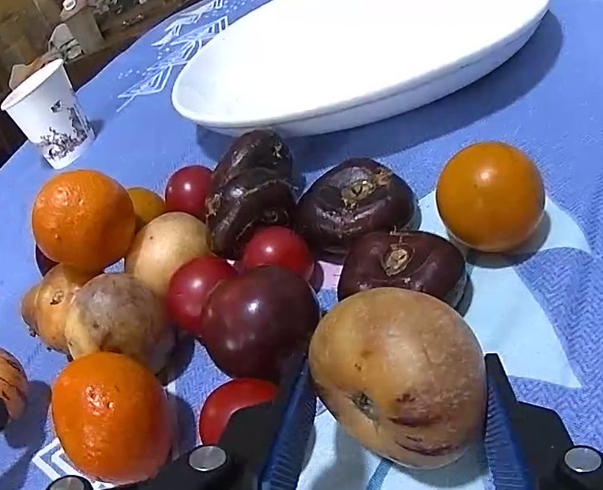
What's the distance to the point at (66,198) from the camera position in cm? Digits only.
18.3
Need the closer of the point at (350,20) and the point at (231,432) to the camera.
point at (231,432)
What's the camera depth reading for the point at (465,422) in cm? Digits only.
9.5
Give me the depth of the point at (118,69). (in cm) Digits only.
58.9
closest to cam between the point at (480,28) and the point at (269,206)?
point at (269,206)
